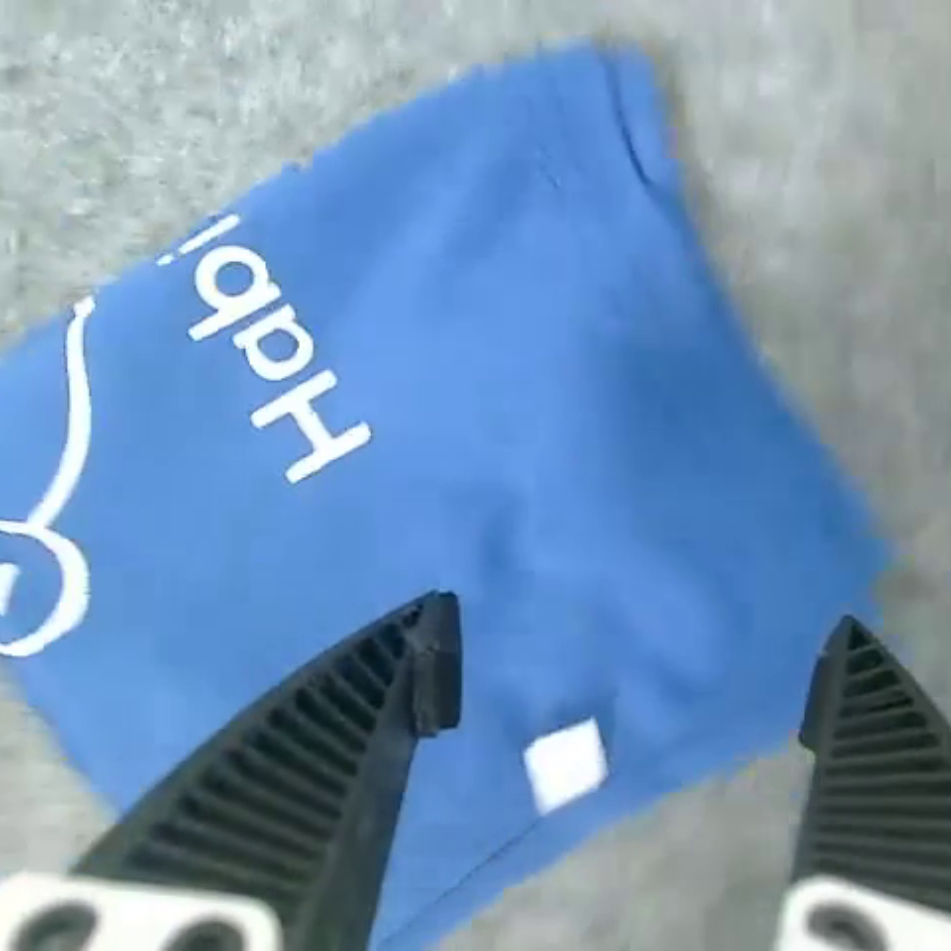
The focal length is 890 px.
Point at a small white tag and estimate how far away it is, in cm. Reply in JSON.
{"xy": [563, 761], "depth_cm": 21.6}
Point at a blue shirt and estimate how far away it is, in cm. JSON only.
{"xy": [466, 357], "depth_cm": 20.2}
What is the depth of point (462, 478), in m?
0.21
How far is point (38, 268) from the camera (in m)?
0.20
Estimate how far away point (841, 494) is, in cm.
21.0
